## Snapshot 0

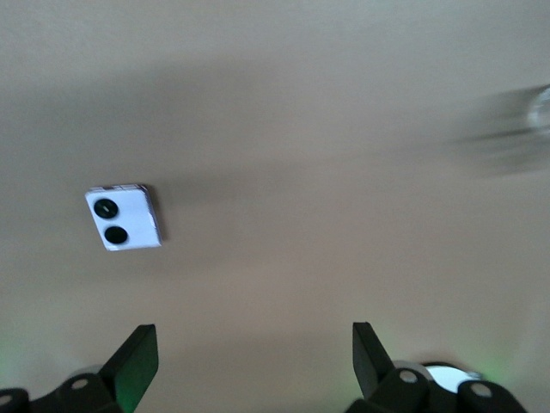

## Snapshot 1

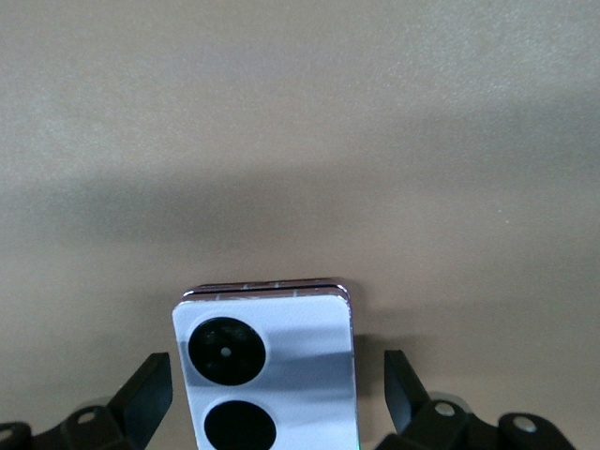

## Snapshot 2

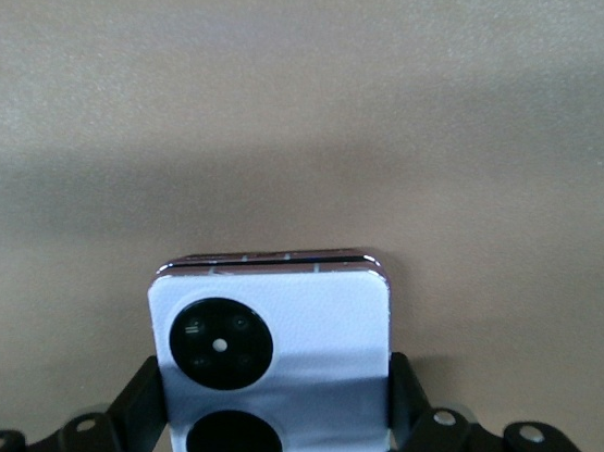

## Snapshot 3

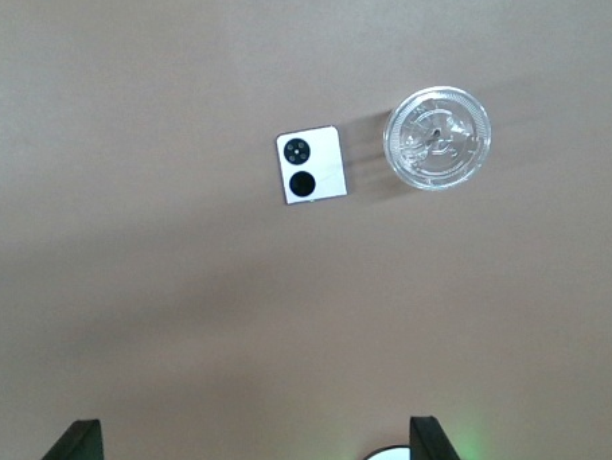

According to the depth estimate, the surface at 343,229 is 0.66 m from the camera.
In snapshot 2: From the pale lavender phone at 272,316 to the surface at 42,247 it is 0.08 m.
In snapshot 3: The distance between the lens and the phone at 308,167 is 0.64 m.
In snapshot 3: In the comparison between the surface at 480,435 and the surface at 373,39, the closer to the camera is the surface at 373,39.
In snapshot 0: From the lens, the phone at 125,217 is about 0.42 m away.
